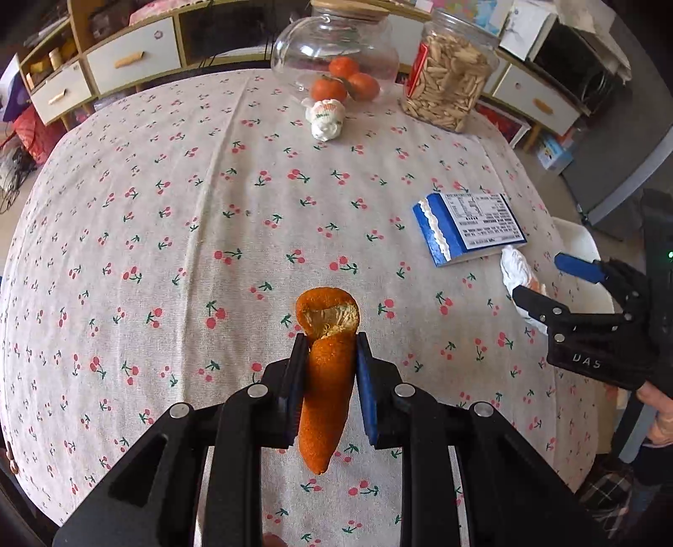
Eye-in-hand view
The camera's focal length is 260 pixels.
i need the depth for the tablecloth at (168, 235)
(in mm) It's 173 mm away.
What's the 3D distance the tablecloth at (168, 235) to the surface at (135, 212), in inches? About 2.1 in, straight-line.
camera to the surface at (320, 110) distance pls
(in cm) About 22.3 cm.
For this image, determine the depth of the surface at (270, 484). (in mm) Close to 122 mm.
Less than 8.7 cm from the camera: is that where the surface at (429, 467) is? yes
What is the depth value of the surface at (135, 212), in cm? It's roughly 17.7 cm from the lens.
